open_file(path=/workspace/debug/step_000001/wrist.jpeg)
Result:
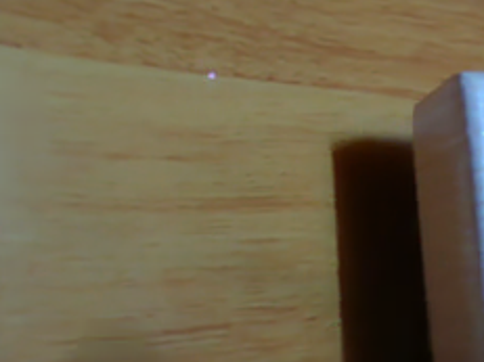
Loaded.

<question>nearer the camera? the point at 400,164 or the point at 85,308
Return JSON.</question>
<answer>{"result": "point at 85,308"}</answer>
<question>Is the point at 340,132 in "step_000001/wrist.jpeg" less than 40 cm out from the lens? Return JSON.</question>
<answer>{"result": true}</answer>
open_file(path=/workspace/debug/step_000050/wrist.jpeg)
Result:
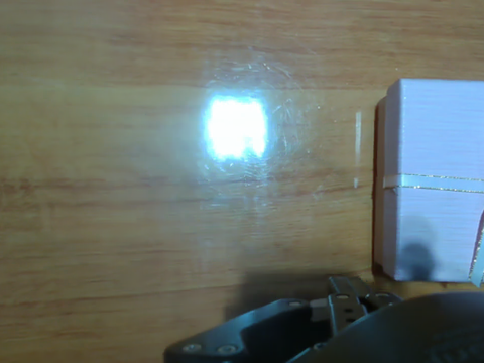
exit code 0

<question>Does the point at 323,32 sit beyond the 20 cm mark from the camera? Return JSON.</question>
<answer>{"result": true}</answer>
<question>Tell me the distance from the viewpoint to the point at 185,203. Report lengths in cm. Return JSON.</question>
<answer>{"result_cm": 41.1}</answer>
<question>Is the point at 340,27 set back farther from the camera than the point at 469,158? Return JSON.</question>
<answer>{"result": true}</answer>
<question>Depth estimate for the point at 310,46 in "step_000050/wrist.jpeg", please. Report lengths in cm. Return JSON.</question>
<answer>{"result_cm": 41.1}</answer>
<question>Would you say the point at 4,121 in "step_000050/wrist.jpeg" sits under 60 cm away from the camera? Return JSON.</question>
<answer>{"result": true}</answer>
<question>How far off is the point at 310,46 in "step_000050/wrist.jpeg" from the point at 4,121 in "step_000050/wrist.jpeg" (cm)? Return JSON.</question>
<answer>{"result_cm": 27.9}</answer>
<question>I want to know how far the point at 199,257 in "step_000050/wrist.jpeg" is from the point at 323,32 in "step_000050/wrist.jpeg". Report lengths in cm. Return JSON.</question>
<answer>{"result_cm": 23.2}</answer>
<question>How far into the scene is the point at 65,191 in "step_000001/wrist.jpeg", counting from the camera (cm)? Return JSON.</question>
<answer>{"result_cm": 20.9}</answer>
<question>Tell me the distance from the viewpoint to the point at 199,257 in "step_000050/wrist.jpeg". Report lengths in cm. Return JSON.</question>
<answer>{"result_cm": 41.0}</answer>
